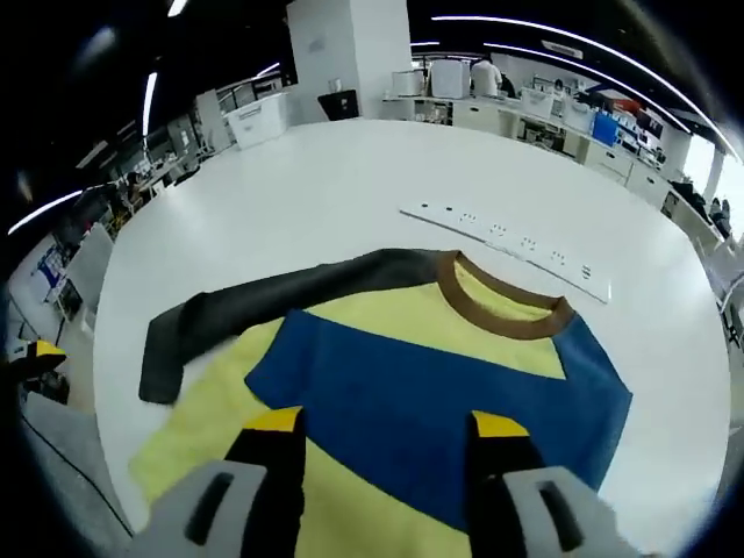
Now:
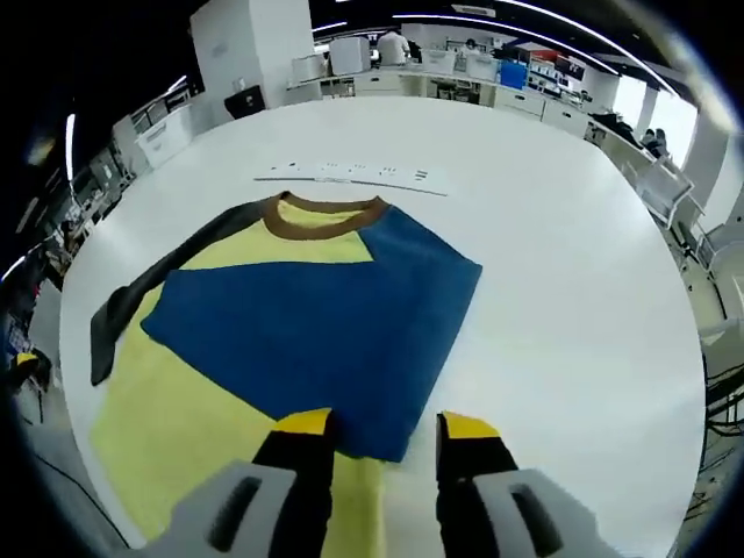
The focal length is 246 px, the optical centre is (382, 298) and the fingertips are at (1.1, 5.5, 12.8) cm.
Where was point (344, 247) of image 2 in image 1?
[540, 355]
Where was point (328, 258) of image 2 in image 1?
[524, 366]
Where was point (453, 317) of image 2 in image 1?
[613, 444]
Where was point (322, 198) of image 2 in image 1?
[504, 277]
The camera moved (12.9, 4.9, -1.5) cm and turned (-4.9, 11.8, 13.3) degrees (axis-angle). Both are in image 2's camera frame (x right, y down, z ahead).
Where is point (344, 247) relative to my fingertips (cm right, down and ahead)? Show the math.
Same point in image 1: (540, 355)
Lens distortion: too large to triangulate
Depth by eye ≈ 20.4 cm
Right of the camera ≈ -3.2 cm
Down from the camera ≈ -4.4 cm
From the fingertips = (right, down, depth) - fingertips = (-3.2, -4.4, 20.4) - (1.1, 5.5, 12.8) = (-4.3, -9.9, 7.6) cm
Would closing now pinch that exact spot? no
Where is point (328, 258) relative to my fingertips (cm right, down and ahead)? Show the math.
Same point in image 1: (524, 366)
Lens distortion: too large to triangulate
Depth by eye ≈ 19.7 cm
Right of the camera = (x - centre x) · depth / focal length = (328 - 382) · 19.7 / 246 = -4.3 cm
Down from the camera = (y - centre y) · depth / focal length = (258 - 298) · 19.7 / 246 = -3.2 cm
From the fingertips = (right, down, depth) - fingertips = (-4.3, -3.2, 19.7) - (1.1, 5.5, 12.8) = (-5.4, -8.7, 6.9) cm
Would closing now pinch that exact spot? no
